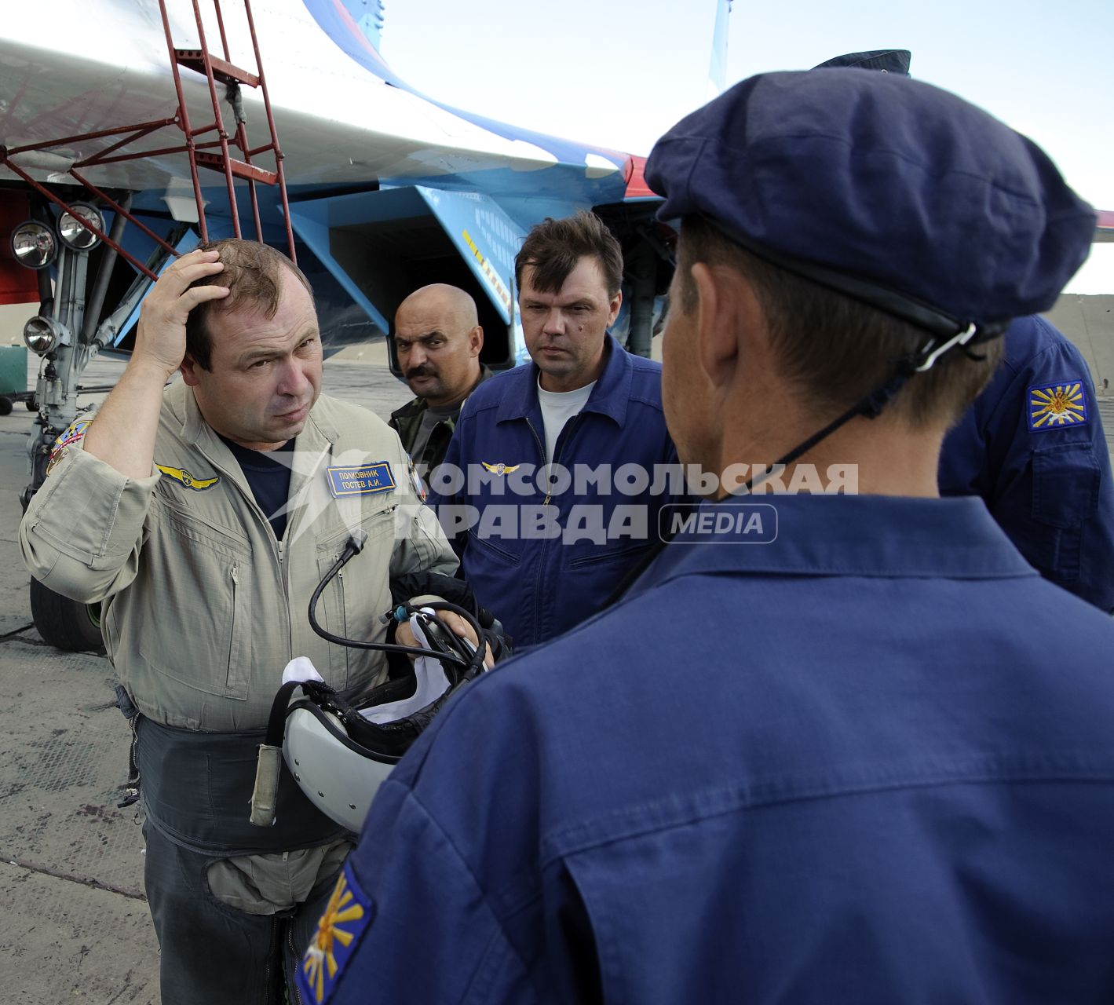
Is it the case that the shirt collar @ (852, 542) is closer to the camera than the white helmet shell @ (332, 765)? Yes
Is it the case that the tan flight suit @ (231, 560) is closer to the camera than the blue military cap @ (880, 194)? No
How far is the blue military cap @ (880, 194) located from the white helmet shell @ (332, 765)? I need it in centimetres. Around 80.0 cm
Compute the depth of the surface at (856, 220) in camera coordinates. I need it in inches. Around 28.3 in
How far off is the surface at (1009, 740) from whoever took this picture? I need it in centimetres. Around 69.4 cm
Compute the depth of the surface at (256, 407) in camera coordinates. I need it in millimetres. Around 1348 mm
